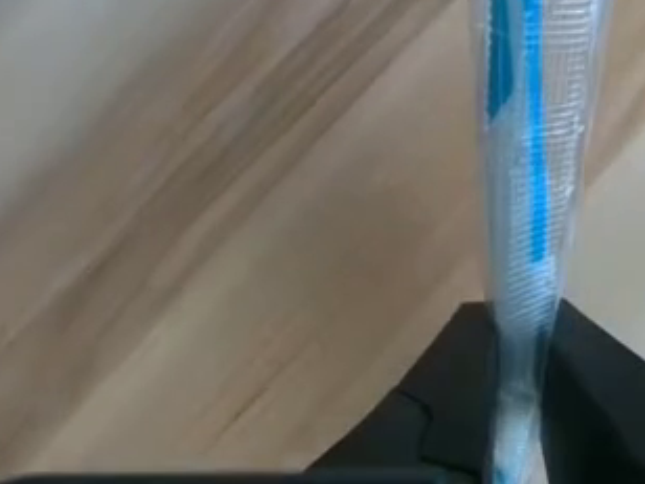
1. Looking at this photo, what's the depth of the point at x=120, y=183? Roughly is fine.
approx. 12 cm
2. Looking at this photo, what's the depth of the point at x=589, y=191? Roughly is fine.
approx. 13 cm
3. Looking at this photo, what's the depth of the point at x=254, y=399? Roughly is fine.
approx. 13 cm
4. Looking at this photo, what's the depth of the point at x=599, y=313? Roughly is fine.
approx. 13 cm
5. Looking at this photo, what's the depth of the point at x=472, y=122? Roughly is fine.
approx. 12 cm
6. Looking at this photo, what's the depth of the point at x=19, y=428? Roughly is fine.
approx. 12 cm
